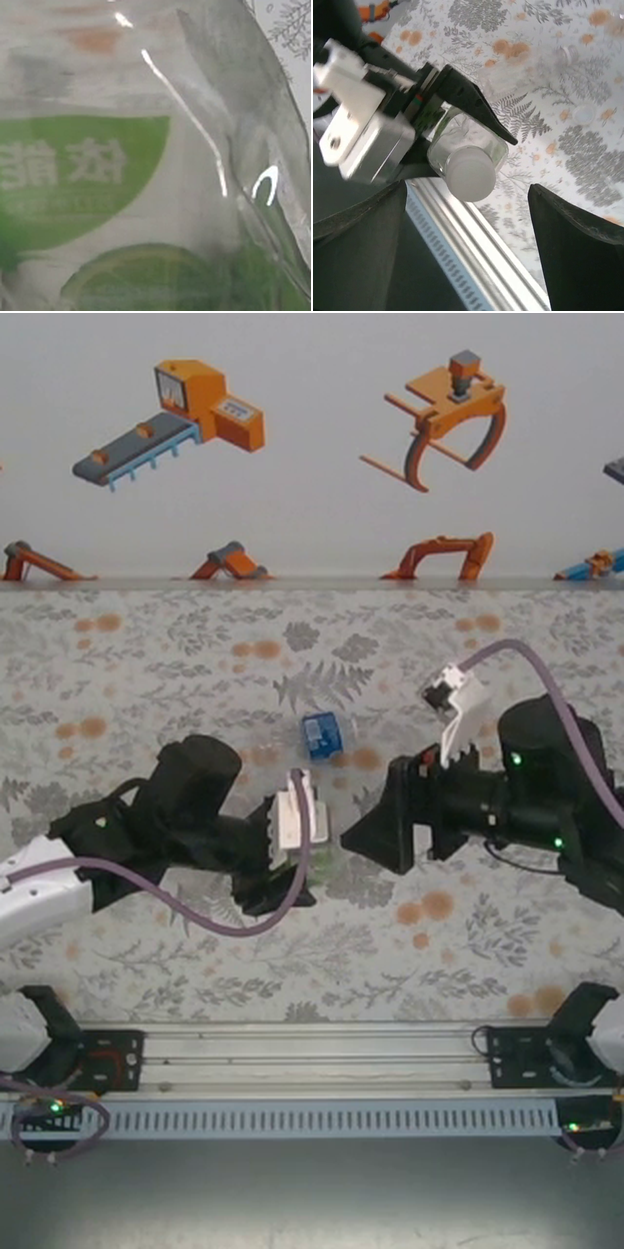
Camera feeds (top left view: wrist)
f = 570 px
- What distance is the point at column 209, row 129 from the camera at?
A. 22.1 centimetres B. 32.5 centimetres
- B
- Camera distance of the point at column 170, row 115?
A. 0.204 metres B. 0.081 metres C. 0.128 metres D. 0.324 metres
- D
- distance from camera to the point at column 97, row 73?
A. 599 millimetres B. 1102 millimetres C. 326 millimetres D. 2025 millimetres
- C
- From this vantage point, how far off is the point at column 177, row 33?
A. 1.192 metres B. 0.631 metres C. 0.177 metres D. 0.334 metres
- D
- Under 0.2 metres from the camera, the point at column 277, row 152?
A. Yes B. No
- B
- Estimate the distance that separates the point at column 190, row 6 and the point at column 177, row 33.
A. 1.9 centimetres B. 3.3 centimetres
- A
